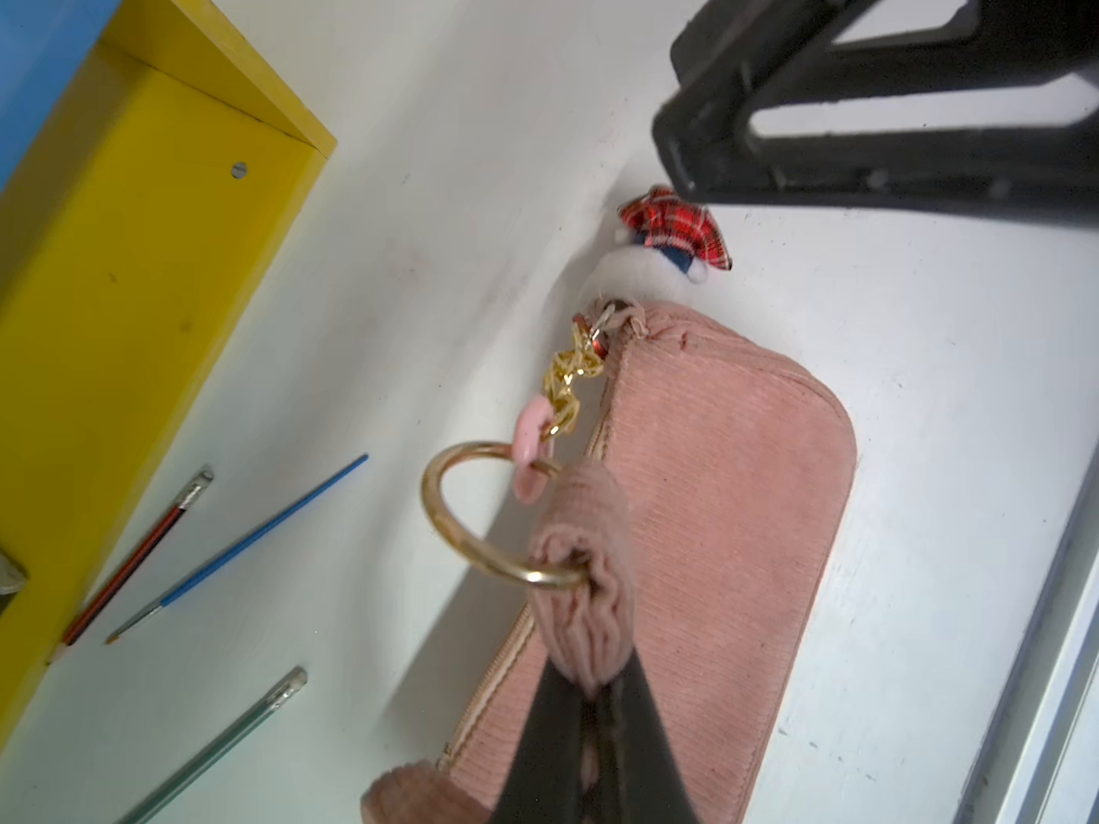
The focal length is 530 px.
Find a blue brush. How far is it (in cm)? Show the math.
Pixel: (191, 581)
Opposite edges: (106, 643), (366, 454)
Apparent span = sqrt((366 - 106)^2 + (643 - 454)^2) = 321 px
True span: about 16.2 cm
Depth = focal length * true span / apparent span = 530 * 16.2 / 321 = 26.7 cm
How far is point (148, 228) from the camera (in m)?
0.30
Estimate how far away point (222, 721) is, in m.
0.27
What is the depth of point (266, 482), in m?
0.29
